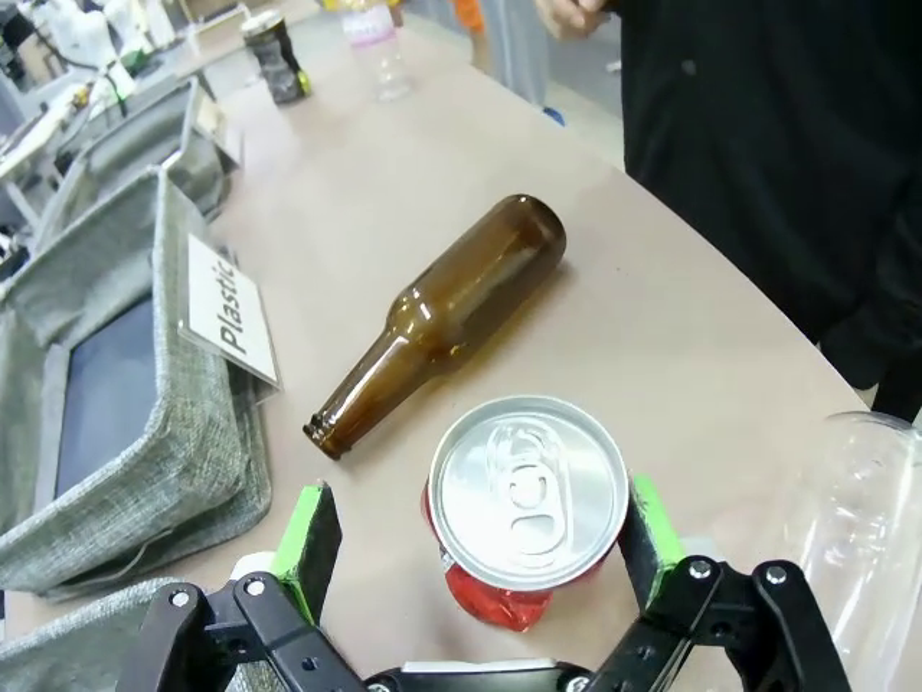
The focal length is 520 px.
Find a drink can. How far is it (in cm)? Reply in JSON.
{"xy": [526, 490], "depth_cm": 13.1}
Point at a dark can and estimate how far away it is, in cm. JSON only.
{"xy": [267, 39], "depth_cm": 54.3}
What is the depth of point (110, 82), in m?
1.481
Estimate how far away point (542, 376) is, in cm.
29.6
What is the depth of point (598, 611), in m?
0.213
